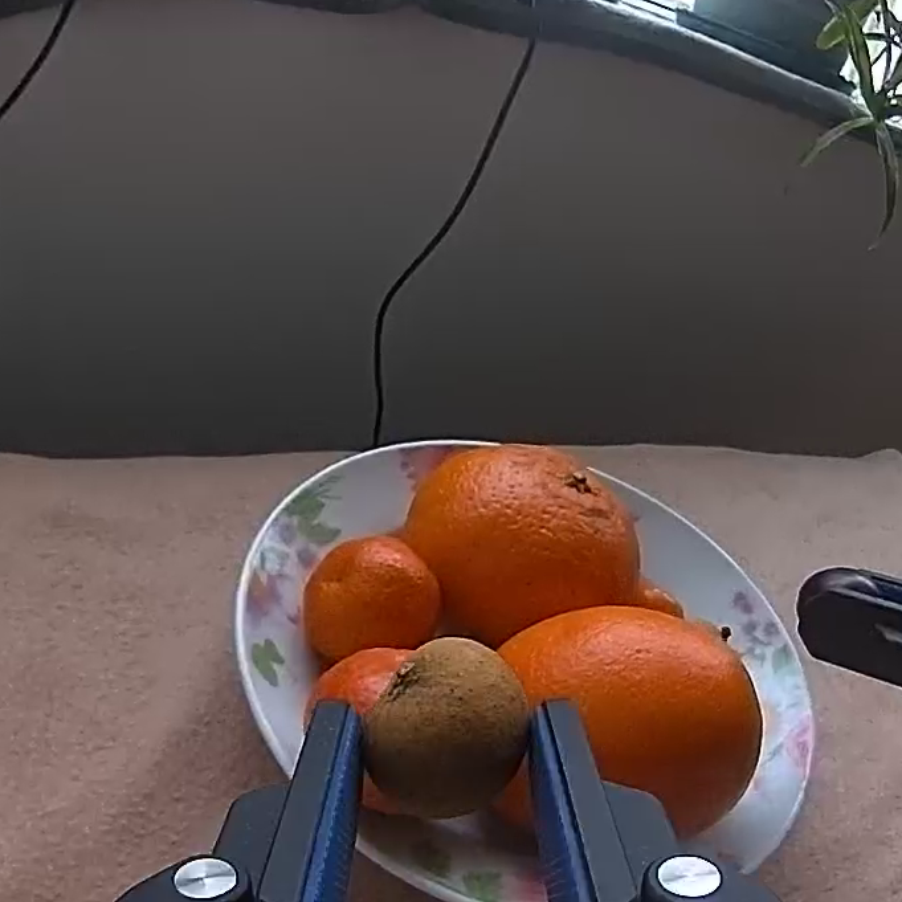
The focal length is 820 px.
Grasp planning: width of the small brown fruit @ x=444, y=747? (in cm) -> 2.7 centimeters.
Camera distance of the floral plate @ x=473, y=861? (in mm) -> 184 millimeters.
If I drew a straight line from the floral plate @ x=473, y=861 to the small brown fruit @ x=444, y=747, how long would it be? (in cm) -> 8.6 centimeters.
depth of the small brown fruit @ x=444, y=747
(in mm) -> 115 millimeters.
